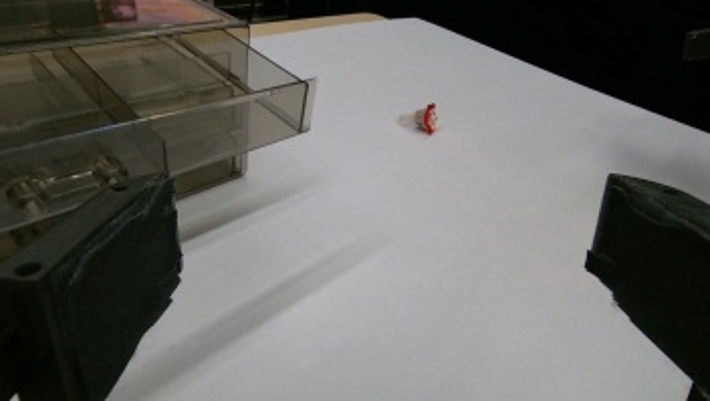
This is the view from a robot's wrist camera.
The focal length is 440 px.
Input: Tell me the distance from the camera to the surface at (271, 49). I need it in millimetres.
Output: 487 mm
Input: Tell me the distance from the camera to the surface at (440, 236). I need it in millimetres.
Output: 279 mm
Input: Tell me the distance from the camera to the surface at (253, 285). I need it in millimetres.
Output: 223 mm
